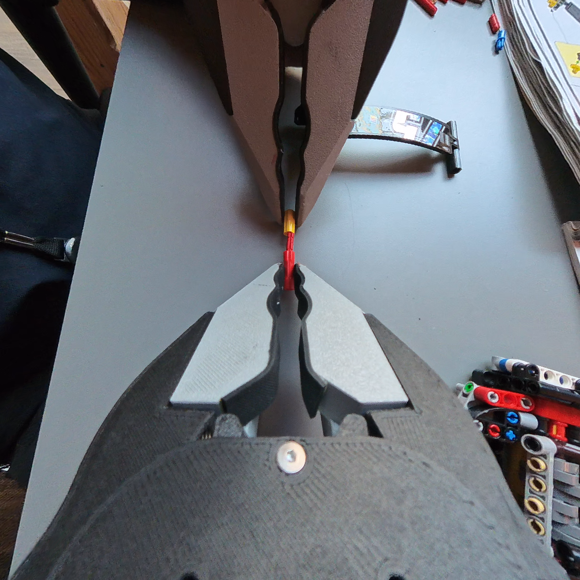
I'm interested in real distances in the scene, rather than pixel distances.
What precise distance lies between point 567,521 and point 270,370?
14.8cm

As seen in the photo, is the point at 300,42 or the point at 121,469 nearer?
the point at 121,469

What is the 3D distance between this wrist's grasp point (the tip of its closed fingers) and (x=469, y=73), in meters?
0.221

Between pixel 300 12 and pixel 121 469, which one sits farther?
pixel 300 12

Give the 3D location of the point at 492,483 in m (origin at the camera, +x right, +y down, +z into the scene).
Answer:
(0.041, 0.040, 0.050)

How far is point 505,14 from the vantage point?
0.676ft

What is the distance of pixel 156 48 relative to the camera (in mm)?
198

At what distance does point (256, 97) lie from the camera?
4.61 inches

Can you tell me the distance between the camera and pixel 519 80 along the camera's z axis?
192 mm

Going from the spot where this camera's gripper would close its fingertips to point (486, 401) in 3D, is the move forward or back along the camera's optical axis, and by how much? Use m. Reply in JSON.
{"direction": "back", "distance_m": 0.034}

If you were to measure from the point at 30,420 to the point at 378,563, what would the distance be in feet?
1.049

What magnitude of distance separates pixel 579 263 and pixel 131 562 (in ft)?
0.823

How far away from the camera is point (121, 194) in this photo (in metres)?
0.169

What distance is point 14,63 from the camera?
0.225 metres

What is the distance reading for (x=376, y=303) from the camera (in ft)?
0.510

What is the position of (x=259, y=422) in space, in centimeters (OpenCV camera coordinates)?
(-1.7, 7.5, 13.9)

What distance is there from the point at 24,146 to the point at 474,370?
0.347 metres

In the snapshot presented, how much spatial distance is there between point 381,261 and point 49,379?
30.8 cm

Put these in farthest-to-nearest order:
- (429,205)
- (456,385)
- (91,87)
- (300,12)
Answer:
(91,87) → (429,205) → (456,385) → (300,12)

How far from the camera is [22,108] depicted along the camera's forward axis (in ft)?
0.628

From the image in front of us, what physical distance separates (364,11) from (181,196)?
13.7 centimetres

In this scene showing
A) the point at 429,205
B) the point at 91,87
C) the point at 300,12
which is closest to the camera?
the point at 300,12

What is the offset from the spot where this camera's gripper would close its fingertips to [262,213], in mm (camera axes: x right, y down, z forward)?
(-19, -39, 15)

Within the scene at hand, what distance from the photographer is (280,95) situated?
0.117 m

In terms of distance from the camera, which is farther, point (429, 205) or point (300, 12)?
point (429, 205)

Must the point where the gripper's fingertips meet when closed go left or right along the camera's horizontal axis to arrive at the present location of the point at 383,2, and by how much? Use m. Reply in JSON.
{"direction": "right", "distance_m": 0.038}

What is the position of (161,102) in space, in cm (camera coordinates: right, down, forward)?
(-9.9, -14.4, 18.7)
